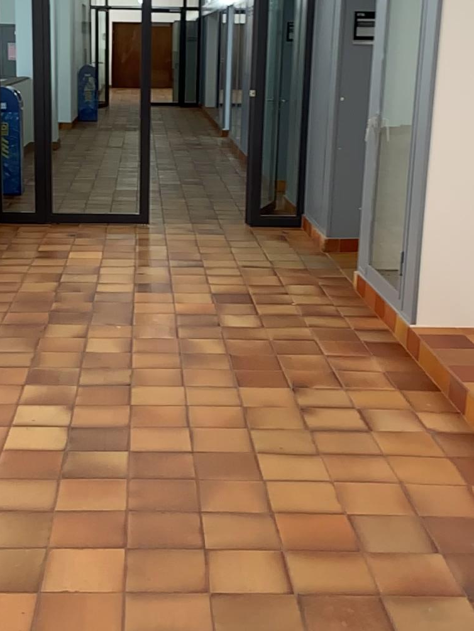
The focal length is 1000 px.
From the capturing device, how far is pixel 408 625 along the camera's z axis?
286 cm

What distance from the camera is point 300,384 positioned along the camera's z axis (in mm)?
4704

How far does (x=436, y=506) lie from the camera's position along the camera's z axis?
3.57 meters

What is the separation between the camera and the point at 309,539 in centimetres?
329

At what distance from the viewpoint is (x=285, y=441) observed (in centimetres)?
407

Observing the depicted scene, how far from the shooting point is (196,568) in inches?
121

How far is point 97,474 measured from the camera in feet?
12.1
